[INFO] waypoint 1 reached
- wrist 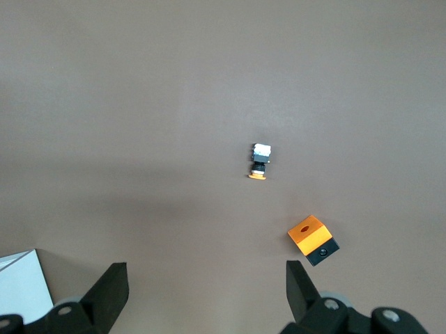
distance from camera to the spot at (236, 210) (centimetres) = 62
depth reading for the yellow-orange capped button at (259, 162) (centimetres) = 59
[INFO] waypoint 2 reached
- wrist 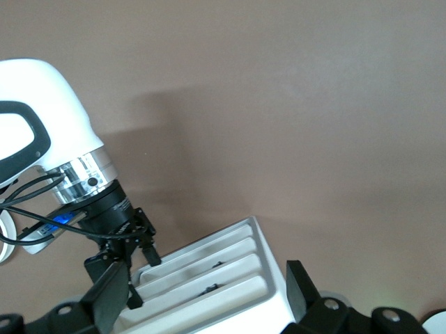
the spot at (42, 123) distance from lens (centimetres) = 29
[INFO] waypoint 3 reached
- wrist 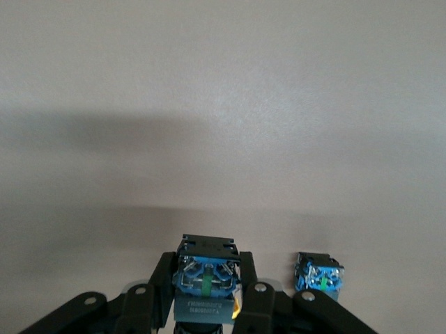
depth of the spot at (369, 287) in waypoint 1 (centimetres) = 66
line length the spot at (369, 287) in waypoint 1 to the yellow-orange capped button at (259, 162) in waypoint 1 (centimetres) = 43
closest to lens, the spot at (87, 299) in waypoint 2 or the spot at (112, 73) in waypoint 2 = spot at (87, 299) in waypoint 2
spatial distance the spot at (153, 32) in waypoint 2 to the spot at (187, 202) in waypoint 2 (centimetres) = 34
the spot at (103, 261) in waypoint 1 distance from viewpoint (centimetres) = 63
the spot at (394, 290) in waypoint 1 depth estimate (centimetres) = 67
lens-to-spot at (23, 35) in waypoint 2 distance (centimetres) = 52
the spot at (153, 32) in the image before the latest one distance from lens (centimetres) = 51
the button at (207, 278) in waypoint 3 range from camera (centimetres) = 14
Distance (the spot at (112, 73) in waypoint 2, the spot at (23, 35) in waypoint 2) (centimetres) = 18
